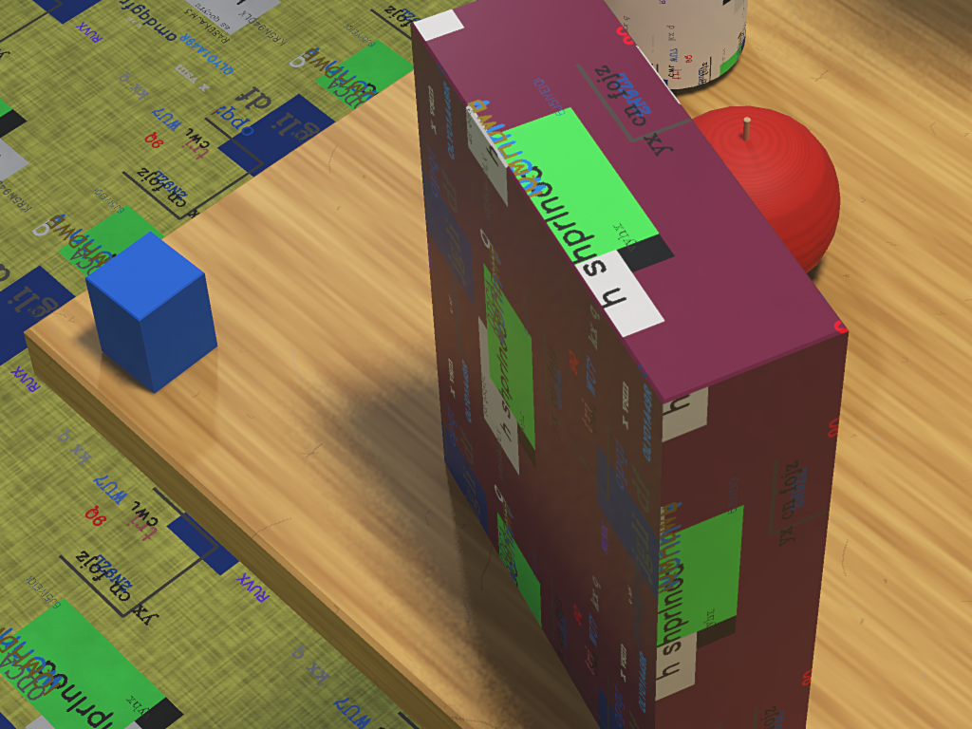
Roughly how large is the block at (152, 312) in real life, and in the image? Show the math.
True span: about 5.2 cm
Edge pixels: (112, 258), (192, 364)
Apparent span = sqrt((192 - 112)^2 + (364 - 258)^2) = 133 px
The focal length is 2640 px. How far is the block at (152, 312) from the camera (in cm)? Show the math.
Depth = focal length * true span / apparent span = 2640 * 5.2 / 133 = 103.2 cm
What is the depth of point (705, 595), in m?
0.79
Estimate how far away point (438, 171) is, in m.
0.84
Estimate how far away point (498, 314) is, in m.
0.83
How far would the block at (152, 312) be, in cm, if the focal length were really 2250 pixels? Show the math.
Depth = focal length * true span / apparent span = 2250 * 5.2 / 133 = 88.0 cm
